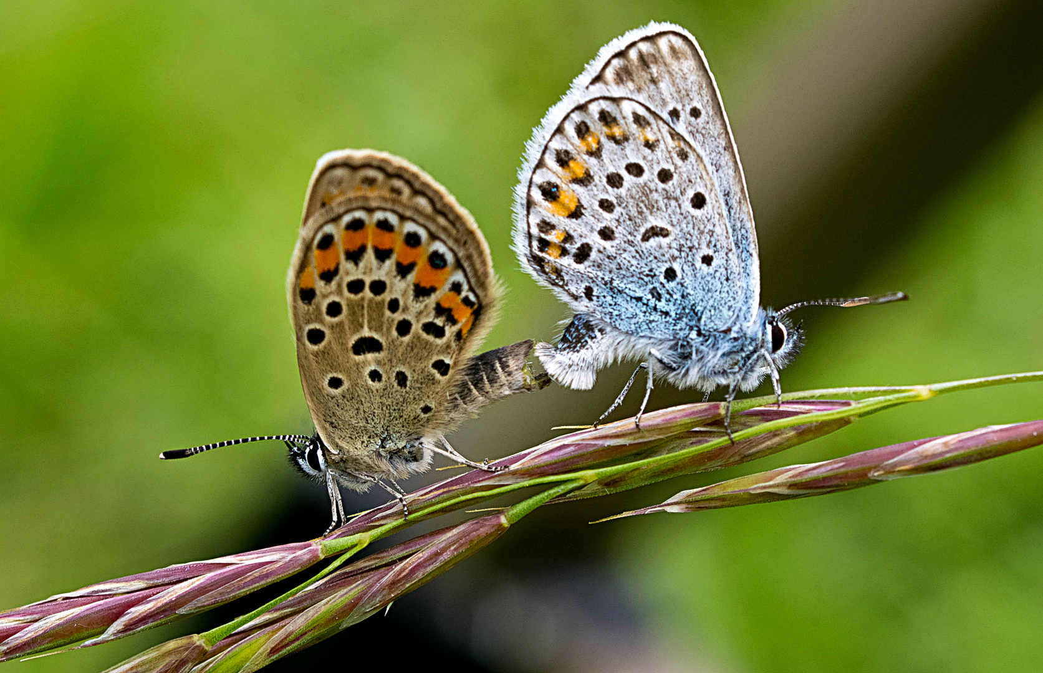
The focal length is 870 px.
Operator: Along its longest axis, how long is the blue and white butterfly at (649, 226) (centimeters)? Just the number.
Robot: 1.6
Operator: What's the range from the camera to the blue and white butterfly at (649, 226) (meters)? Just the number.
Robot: 0.037
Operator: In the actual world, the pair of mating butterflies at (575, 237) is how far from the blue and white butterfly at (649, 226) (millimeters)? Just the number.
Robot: 3
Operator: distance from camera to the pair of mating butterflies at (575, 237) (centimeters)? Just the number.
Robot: 3.8
